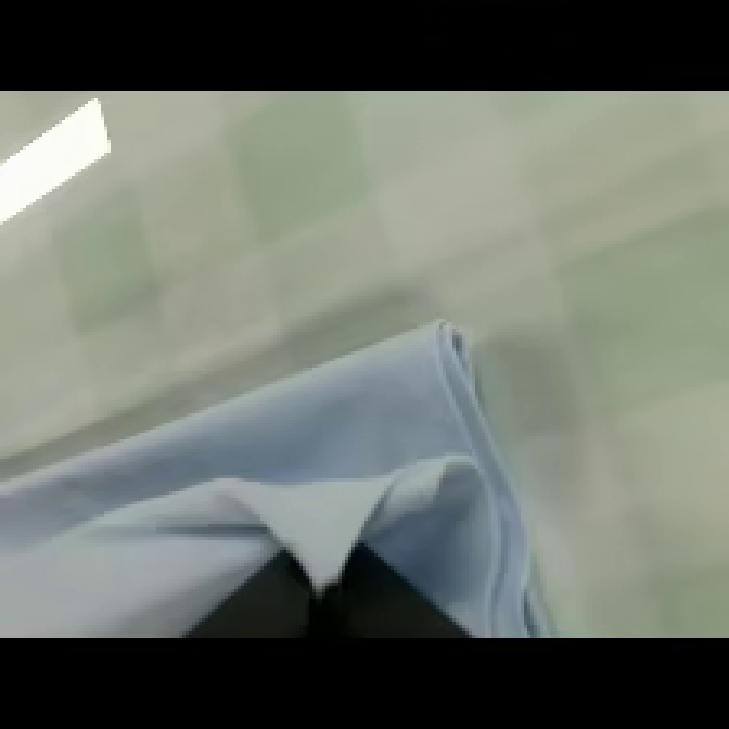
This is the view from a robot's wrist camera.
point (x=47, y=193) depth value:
11 in
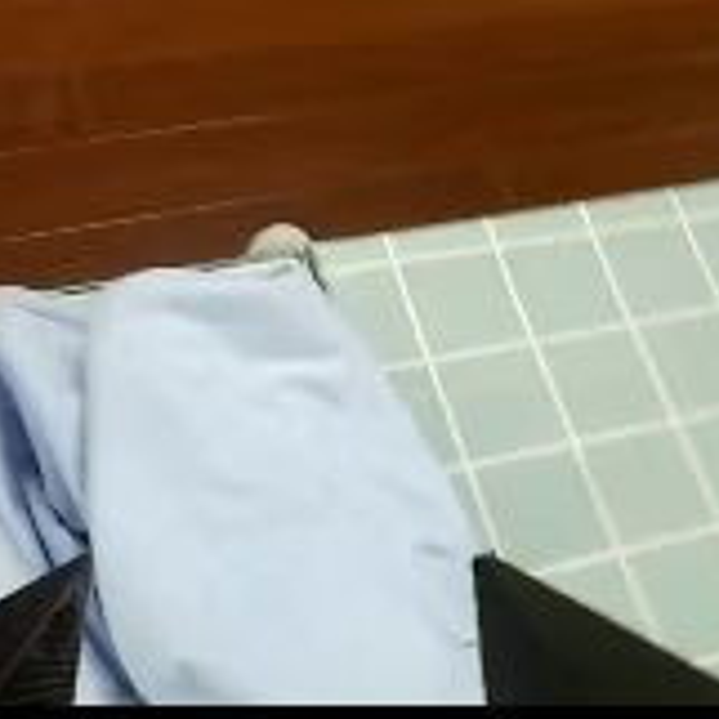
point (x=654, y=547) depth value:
18 in
